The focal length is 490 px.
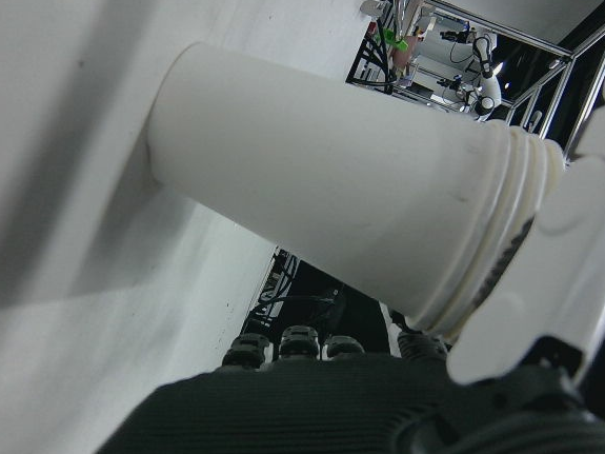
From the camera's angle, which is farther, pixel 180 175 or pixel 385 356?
pixel 180 175

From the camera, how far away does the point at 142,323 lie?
22.8 cm

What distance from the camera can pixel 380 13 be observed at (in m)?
0.501

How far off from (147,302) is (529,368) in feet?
0.609

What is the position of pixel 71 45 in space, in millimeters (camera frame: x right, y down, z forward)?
(-52, -41, 110)

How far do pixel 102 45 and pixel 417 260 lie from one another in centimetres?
10.1

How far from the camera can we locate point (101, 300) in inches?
6.95

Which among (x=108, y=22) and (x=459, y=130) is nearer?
(x=108, y=22)

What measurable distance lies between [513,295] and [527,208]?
0.065 meters

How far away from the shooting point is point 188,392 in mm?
85

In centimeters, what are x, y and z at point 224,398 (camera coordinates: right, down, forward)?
(-1.3, 2.9, 8.4)

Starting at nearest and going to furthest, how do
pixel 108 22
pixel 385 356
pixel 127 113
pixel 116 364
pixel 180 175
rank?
1. pixel 385 356
2. pixel 108 22
3. pixel 127 113
4. pixel 180 175
5. pixel 116 364

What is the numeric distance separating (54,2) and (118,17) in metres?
0.023

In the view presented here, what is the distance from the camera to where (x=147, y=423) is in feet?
0.259

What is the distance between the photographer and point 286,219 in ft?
0.511

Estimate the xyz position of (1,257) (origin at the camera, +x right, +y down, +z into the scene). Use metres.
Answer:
(-0.071, 0.007, 0.116)

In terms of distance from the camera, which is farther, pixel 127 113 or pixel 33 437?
pixel 33 437

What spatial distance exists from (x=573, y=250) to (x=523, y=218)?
0.063 meters

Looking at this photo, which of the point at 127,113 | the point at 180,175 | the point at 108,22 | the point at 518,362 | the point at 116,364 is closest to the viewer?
the point at 518,362

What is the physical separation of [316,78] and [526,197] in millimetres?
76

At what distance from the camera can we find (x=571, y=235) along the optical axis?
77mm

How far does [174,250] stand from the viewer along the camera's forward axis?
0.231m

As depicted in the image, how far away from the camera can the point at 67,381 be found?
0.176 m
